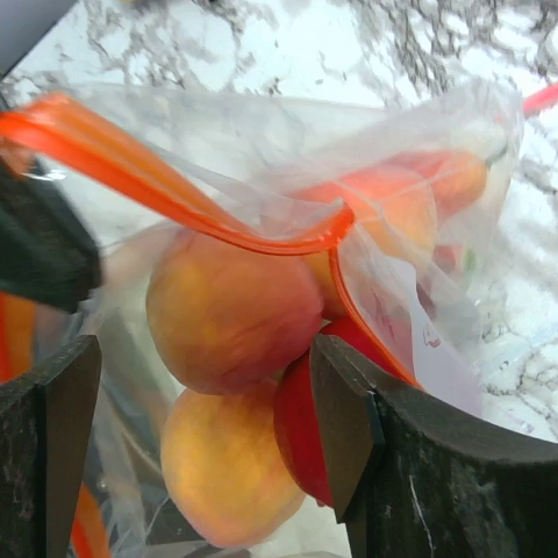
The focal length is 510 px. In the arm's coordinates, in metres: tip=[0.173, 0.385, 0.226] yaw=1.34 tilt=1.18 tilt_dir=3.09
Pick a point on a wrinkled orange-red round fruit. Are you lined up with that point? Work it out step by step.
Wrinkled orange-red round fruit: pixel (234, 491)
Spot straight below the gripper: (234, 352)
Gap right in the picture ≈ -0.022 m
Gap up in the picture ≈ -0.050 m
Picture right, in the arm's axes = (cos(yaw), sin(yaw)) = (cos(1.34), sin(1.34)) = (0.229, 0.973)
Picture up, in the arm's axes = (-sin(yaw), cos(yaw)) = (-0.973, 0.229)
Move = gap right × picture right + gap up × picture up = -0.022 × (0.229, 0.973) + (-0.050) × (-0.973, 0.229) = (0.044, -0.033) m
Goal = tip + move = (0.173, 0.385) + (0.044, -0.033) = (0.217, 0.352) m
Distance to move = √(0.044² + (-0.033)²) = 0.055 m
Lined up (within 0.02 m)? 0.055 ≥ 0.02, so no
